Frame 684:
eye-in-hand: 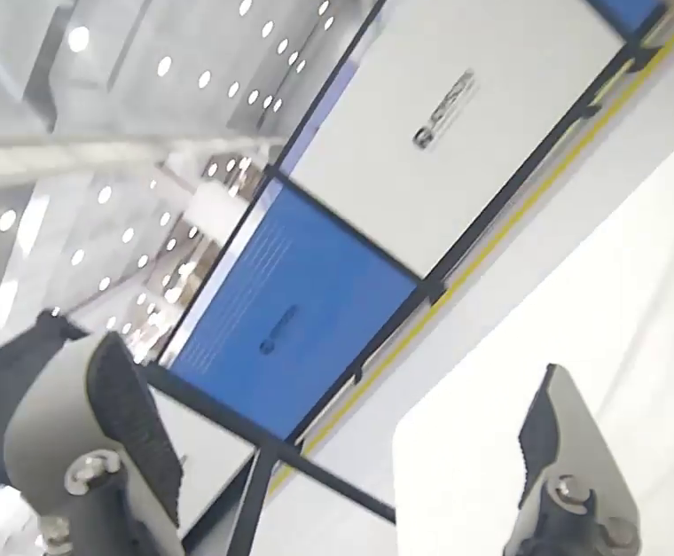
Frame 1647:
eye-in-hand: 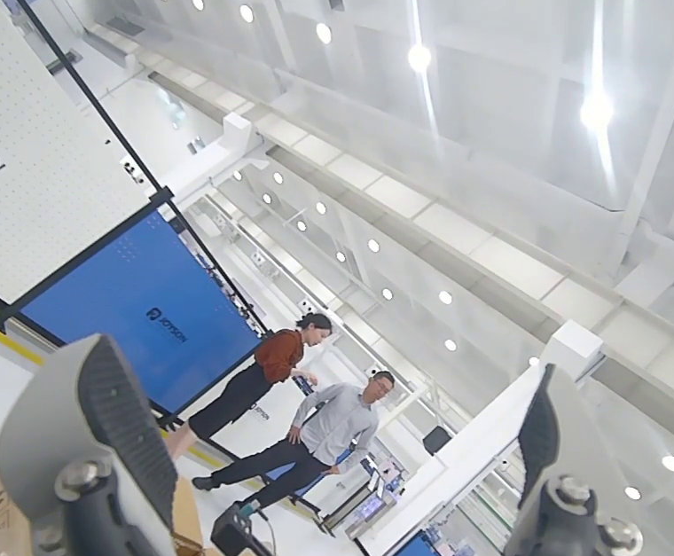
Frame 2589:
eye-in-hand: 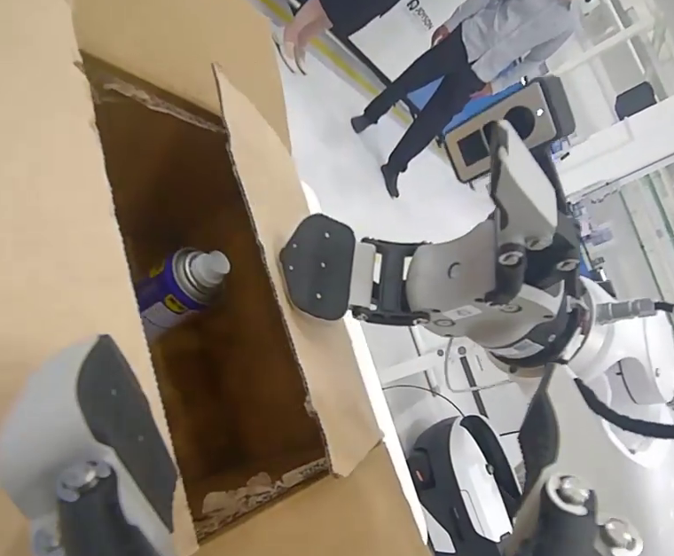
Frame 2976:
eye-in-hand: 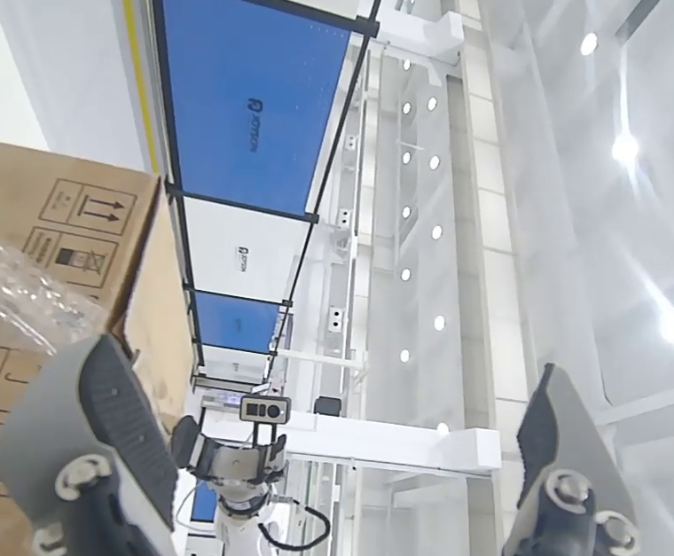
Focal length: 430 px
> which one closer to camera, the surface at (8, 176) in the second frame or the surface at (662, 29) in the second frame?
surface at (8, 176) in the second frame
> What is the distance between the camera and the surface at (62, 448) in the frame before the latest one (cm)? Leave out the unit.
7
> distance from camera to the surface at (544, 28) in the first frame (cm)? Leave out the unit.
208
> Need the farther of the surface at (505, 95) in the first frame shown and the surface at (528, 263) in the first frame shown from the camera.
surface at (505, 95) in the first frame shown
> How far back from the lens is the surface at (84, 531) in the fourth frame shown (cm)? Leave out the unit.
6
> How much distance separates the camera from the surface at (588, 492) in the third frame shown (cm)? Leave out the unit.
8
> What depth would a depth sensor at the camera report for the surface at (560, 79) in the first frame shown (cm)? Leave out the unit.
214
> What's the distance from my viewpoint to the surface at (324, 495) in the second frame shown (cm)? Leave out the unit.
612
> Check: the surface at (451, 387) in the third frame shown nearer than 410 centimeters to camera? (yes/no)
Yes.
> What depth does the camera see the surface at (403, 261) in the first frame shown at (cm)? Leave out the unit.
242
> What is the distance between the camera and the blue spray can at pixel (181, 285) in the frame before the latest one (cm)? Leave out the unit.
27
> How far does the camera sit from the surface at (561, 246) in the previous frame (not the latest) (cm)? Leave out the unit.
18
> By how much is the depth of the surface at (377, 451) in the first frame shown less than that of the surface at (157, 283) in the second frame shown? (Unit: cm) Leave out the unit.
82
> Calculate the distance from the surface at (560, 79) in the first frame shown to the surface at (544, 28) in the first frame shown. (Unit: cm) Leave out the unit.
24
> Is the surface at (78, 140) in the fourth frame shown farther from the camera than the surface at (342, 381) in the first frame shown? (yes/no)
No.
